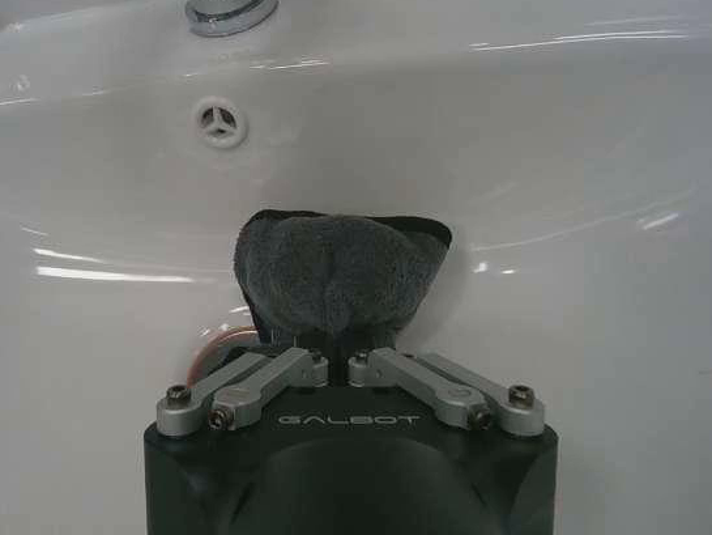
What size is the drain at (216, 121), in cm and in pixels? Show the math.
Physical size ~ 2.7 cm
Opposite edges: (198, 103), (238, 143)
Size in the image = sqrt((238 - 198)**2 + (143 - 103)**2) = 57 px
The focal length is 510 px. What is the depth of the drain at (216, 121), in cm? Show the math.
Distance = focal length * physical size / size in the image = 510 * 2.7 / 57 = 24.2 cm
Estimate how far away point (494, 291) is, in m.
0.248
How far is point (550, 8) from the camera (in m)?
0.220
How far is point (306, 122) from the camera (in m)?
0.242
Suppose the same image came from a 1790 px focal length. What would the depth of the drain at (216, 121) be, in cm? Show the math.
Distance = focal length * physical size / size in the image = 1790 * 2.7 / 57 = 84.8 cm
